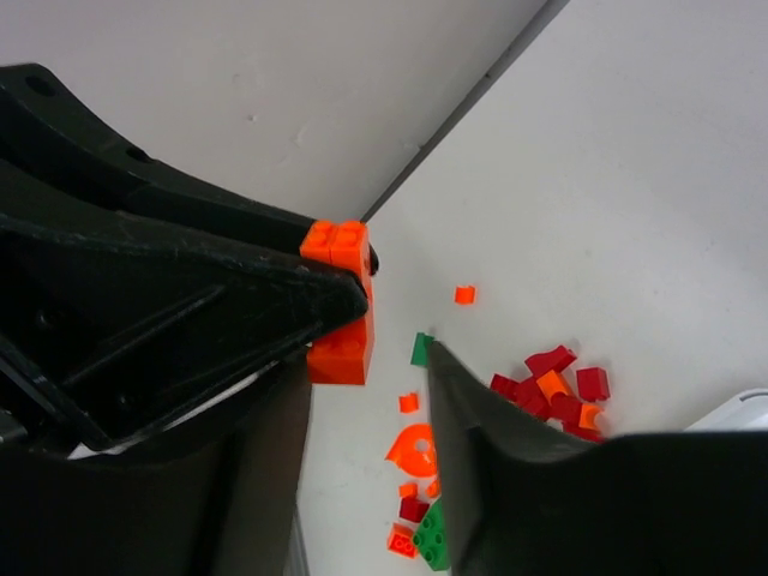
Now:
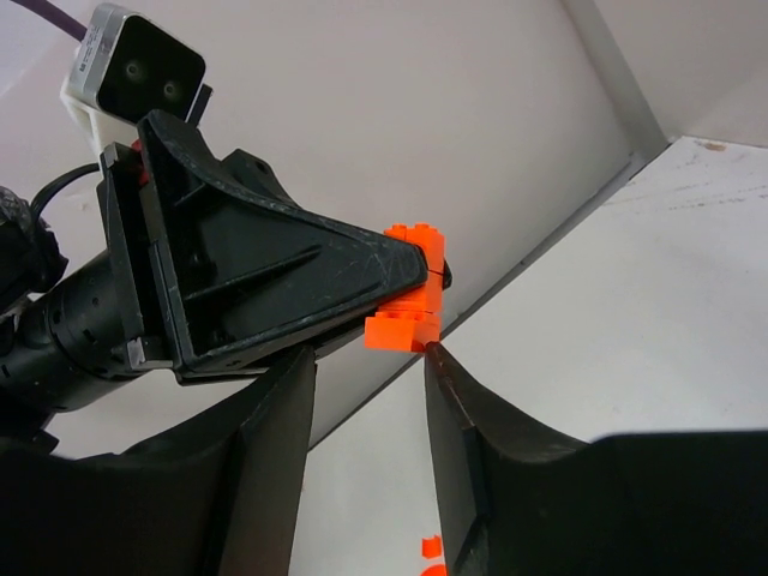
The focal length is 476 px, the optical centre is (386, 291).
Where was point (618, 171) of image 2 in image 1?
out of view
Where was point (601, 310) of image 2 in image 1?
[576, 135]
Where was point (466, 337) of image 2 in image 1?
[427, 179]
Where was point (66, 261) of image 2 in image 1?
moved
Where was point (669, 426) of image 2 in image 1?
[645, 271]
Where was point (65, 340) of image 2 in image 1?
moved
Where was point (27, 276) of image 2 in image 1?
moved
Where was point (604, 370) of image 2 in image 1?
[577, 209]
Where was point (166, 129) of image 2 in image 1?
moved
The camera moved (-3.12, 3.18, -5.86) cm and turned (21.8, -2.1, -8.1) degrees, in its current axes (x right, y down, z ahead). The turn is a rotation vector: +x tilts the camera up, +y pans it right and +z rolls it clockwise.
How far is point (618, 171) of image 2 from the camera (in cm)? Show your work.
Same point in image 1: out of view, so can't triangulate
Estimated depth: about 70.8 cm
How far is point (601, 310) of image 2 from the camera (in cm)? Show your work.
Same point in image 1: (576, 135)
Lens distortion: small
Corrected for the turn = (576, 135) rotated by (-21.8, 2.1, 8.1) degrees = (596, 348)
Shift in y = 348 - 310 = 38 px
Pixels from centre = 348 - 291 = 57 px
Depth = (focal length * move down - pixels from centre * move ahead) / shift = (476 * 3.18 - 57 * (-5.86)) / 38 = (1513.68 - (-334.02)) / 38 = 1847.7 / 38 = 48.6 cm
